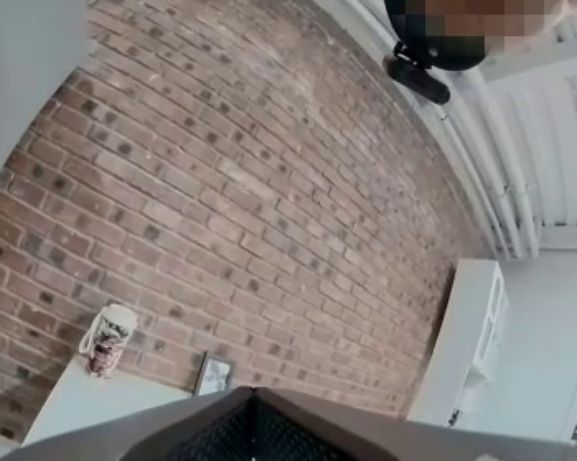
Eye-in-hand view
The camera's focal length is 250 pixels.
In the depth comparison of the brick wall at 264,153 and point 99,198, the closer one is point 99,198.
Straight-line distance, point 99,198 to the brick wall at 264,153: 20.5 inches.
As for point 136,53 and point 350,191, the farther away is point 350,191.
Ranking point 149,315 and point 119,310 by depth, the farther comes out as point 149,315.
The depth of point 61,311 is 18.0 inches.
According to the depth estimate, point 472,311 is 51.0 inches from the camera.
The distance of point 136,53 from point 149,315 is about 31.2 inches.
